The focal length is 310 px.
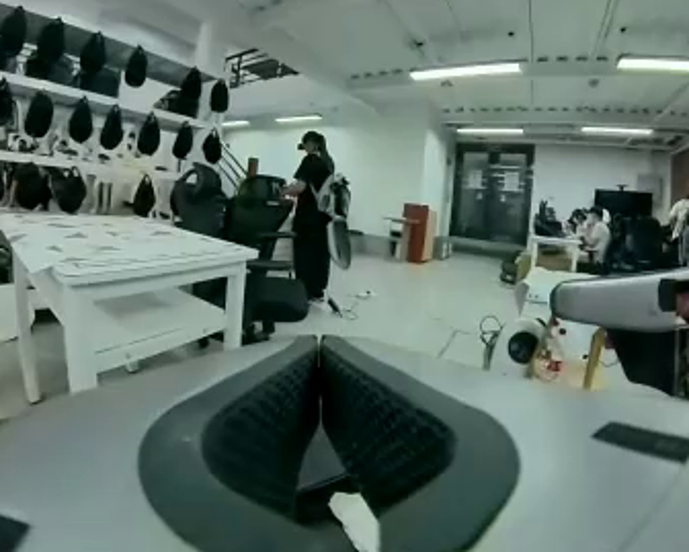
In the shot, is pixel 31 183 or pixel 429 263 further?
pixel 429 263

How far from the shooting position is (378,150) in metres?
4.88

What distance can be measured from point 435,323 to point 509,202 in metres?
3.62

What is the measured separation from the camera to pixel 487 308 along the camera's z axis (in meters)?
3.16

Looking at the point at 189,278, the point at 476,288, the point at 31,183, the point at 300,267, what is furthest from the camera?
the point at 476,288

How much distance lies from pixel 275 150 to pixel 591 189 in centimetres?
596.8

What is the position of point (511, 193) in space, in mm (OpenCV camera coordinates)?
(2989, -1313, 5091)

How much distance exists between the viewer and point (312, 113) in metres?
5.08

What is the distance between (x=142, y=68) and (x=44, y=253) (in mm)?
1619

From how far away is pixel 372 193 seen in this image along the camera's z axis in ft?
16.80

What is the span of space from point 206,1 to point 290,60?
130.4 cm

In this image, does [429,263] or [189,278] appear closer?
[189,278]

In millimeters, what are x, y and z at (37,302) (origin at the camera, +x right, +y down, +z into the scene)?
(-1837, 297, 1449)

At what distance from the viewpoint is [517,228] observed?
17.116 feet

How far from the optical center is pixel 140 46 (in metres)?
1.34

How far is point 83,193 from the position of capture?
54.80 inches

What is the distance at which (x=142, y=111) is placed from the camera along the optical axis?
61.72 inches

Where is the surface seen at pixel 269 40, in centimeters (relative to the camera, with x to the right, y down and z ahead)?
(-82.9, -262.1, 275.2)

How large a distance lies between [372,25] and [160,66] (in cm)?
227.2

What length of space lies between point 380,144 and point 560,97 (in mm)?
2965

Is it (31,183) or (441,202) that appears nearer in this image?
(31,183)

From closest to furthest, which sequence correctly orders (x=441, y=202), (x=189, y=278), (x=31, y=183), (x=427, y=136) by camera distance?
(x=189, y=278) < (x=31, y=183) < (x=427, y=136) < (x=441, y=202)

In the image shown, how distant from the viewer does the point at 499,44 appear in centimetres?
263.2
